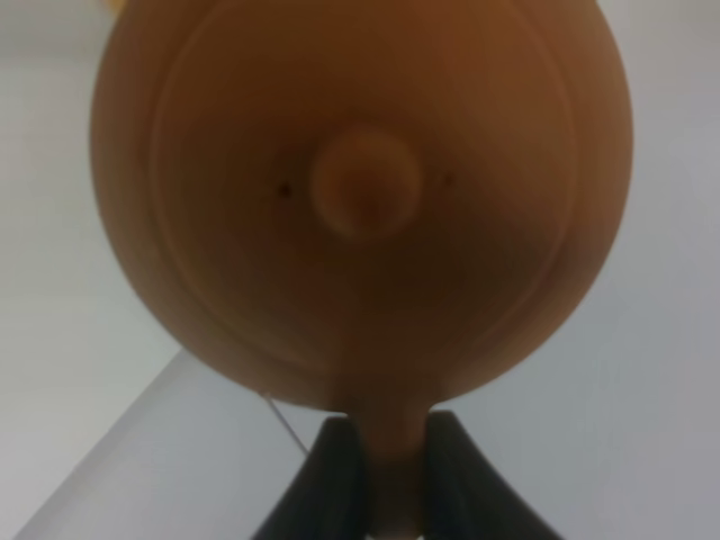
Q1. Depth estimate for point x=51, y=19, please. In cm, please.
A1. About 18.0 cm from the camera.

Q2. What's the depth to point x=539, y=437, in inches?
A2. Close to 17.0 in.

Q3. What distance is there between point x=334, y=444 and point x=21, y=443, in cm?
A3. Straight line: 37.4 cm.

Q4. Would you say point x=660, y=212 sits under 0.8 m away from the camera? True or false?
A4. true

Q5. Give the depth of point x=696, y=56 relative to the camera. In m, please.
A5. Around 0.348 m.

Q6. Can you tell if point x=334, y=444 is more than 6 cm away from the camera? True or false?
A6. true

